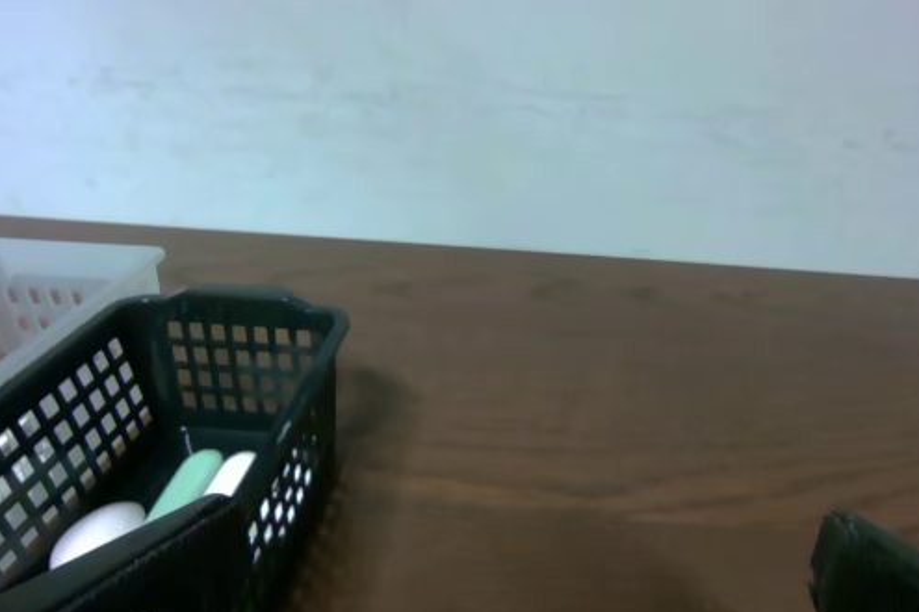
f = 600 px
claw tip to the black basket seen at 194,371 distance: 31.4 centimetres
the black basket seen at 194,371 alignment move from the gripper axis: left: 19.2 centimetres, down: 9.3 centimetres
